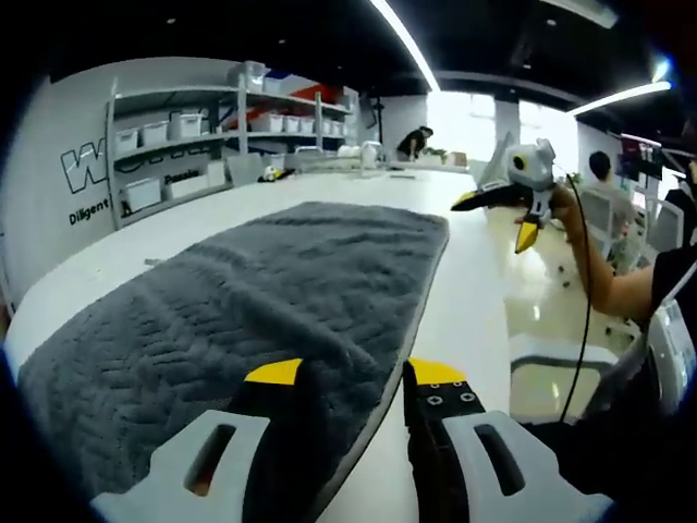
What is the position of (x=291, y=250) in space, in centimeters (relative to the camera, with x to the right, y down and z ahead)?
(-7.4, -1.3, 27.0)

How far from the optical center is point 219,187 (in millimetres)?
2093

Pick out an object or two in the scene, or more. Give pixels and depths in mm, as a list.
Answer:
- white table [468,294]: 184 mm
- grey textured towel [251,294]: 185 mm

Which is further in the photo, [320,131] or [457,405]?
[320,131]

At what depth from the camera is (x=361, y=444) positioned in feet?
0.265

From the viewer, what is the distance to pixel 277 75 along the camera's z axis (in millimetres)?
2868

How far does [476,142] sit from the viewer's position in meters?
4.349

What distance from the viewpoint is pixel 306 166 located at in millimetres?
1211

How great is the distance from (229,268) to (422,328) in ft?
0.671

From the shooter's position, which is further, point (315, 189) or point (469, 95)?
point (469, 95)

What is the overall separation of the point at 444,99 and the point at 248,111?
441.9 centimetres

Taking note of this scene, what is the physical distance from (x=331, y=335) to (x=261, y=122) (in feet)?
10.591

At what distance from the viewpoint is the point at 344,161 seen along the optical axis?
105.6 centimetres

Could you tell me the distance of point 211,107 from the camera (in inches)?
81.12

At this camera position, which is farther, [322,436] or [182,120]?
[182,120]

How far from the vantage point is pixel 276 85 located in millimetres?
2305

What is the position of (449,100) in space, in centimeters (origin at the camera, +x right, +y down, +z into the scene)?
(229.5, -382.7, 421.9)

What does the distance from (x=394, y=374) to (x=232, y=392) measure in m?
0.092
